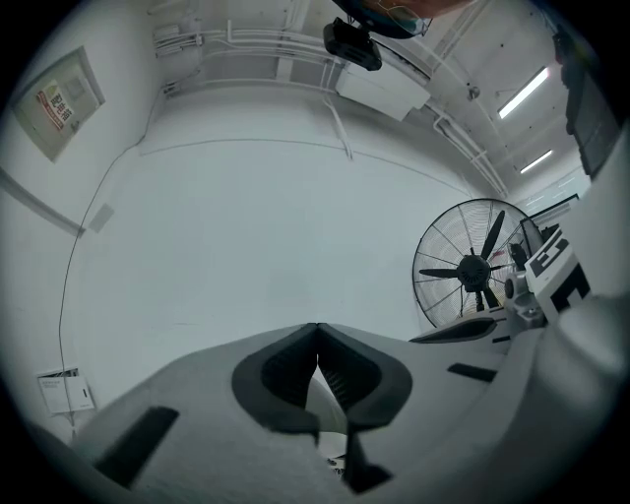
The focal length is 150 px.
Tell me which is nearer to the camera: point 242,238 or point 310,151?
point 242,238

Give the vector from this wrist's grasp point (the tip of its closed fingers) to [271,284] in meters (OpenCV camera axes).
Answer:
(-0.210, 0.100, 0.538)

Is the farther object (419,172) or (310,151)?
(419,172)

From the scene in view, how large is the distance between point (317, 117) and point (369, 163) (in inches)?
28.07

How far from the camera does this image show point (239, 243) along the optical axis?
660 mm

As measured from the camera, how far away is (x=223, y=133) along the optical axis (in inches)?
32.53

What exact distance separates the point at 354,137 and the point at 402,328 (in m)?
1.62

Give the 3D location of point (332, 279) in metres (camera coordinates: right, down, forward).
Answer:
(0.082, 0.140, 0.735)

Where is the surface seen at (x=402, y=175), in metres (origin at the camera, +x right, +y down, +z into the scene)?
(0.827, -0.726, 1.220)

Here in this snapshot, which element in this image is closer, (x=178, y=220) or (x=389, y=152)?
(x=178, y=220)

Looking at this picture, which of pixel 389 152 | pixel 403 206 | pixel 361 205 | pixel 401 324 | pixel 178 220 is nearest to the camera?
pixel 178 220

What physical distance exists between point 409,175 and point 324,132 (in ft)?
3.09

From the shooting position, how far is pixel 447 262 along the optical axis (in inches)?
27.77

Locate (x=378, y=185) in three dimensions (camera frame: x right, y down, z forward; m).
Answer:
(0.489, -0.514, 1.056)

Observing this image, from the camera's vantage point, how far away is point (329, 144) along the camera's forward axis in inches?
41.60

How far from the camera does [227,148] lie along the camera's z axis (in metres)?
0.80

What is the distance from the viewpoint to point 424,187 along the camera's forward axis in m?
1.30

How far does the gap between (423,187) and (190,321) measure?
6.903ft

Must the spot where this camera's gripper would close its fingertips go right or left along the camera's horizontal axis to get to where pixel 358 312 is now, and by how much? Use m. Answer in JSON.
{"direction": "right", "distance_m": 0.214}

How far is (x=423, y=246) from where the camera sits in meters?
0.85

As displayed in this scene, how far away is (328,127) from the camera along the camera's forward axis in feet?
3.74

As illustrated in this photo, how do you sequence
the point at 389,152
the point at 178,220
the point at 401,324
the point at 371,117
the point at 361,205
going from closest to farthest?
the point at 178,220
the point at 401,324
the point at 361,205
the point at 389,152
the point at 371,117

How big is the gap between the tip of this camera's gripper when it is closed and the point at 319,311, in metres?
0.61

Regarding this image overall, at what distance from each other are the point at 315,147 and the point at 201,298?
3.986 ft

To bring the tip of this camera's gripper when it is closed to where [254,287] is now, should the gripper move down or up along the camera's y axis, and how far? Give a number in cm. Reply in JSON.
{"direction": "down", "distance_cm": 11.0}

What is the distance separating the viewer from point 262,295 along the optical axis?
2.045 ft

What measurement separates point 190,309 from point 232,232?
40.6cm
